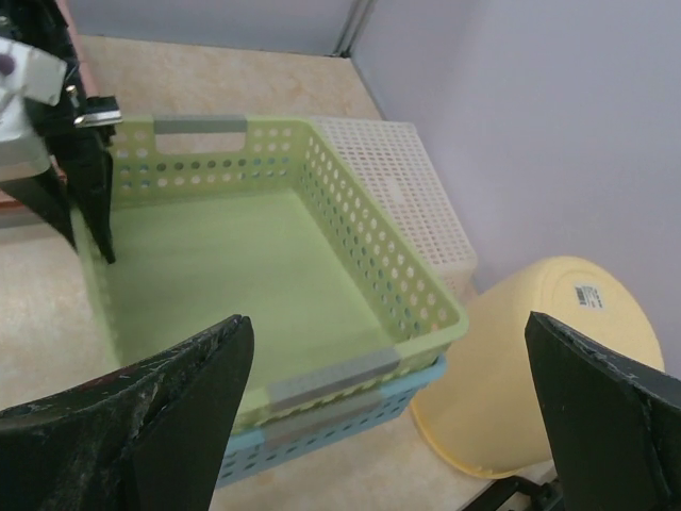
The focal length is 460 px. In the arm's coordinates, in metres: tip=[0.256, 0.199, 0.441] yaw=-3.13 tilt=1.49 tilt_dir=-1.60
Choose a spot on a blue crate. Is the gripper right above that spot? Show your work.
Blue crate: pixel (261, 447)
Spot straight below the gripper: (265, 427)
Offset right in the picture: about 0.004 m
Offset up in the picture: about -0.006 m
Picture right, in the arm's axes = (cos(yaw), sin(yaw)) = (cos(-3.13), sin(-3.13)) = (-1.000, -0.012)
Picture up, in the arm's axes = (-sin(yaw), cos(yaw)) = (0.012, -1.000)
Move = offset right * picture right + offset up * picture up = 0.004 * (-1.000, -0.012) + (-0.006) * (0.012, -1.000) = (-0.004, 0.006) m
Target = tip + move = (0.256, 0.199) + (-0.004, 0.006) = (0.252, 0.205) m
Distance to move = sqrt((-0.004)^2 + 0.006^2) = 0.007 m
Lined up (within 0.02 m)? 0.007 < 0.02, so yes
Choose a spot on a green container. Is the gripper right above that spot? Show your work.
Green container: pixel (255, 234)
Spot straight below the gripper: (265, 427)
Offset right in the picture: about -0.013 m
Offset up in the picture: about 0.206 m
Picture right, in the arm's axes = (cos(yaw), sin(yaw)) = (cos(-3.13), sin(-3.13)) = (-1.000, -0.012)
Picture up, in the arm's axes = (-sin(yaw), cos(yaw)) = (0.012, -1.000)
Move = offset right * picture right + offset up * picture up = -0.013 * (-1.000, -0.012) + 0.206 * (0.012, -1.000) = (0.015, -0.206) m
Target = tip + move = (0.256, 0.199) + (0.015, -0.206) = (0.271, -0.007) m
Distance to move = sqrt(0.015^2 + (-0.206)^2) = 0.207 m
Lined up (within 0.02 m)? 0.207 >= 0.02, so no
